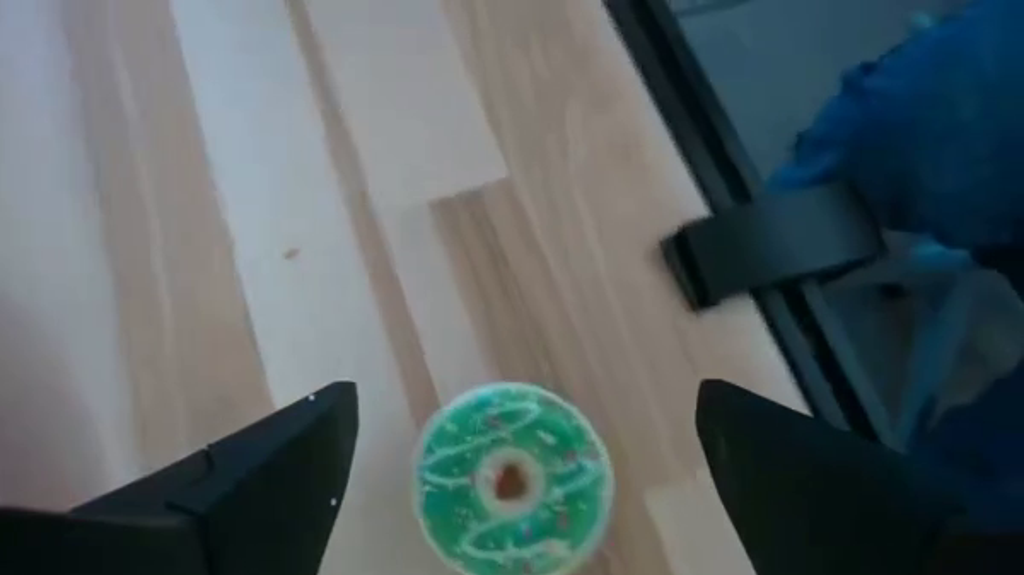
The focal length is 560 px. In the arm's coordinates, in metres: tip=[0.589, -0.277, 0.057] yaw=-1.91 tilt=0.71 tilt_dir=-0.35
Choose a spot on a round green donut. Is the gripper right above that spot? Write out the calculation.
Round green donut: pixel (512, 483)
Going straight down, the gripper lands at: (524, 429)
Offset right in the image ≈ -0.003 m
Offset up in the image ≈ -0.012 m
Image right, in the arm's axes = (cos(yaw), sin(yaw)) = (cos(-1.91), sin(-1.91)) = (-0.333, -0.943)
Image up, in the arm's axes = (-sin(yaw), cos(yaw)) = (0.943, -0.333)
Move = offset right × image right + offset up × image up = -0.003 × (-0.333, -0.943) + (-0.012) × (0.943, -0.333) = (-0.010, 0.007) m
Target = tip + move = (0.589, -0.277) + (-0.010, 0.007) = (0.579, -0.270) m
Length of the move = √((-0.010)² + 0.007²) = 0.012 m
Lined up (within 0.02 m)? 0.012 < 0.02, so yes
